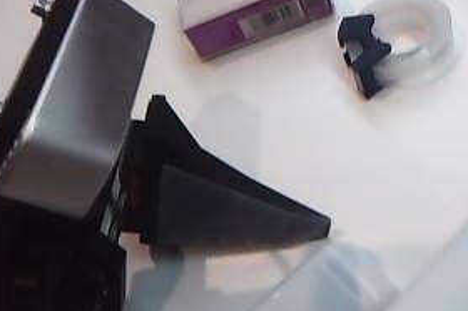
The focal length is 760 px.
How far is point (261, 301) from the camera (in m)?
0.277
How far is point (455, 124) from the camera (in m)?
0.322
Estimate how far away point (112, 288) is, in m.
0.263
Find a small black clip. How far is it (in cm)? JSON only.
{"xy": [355, 27], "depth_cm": 34.9}
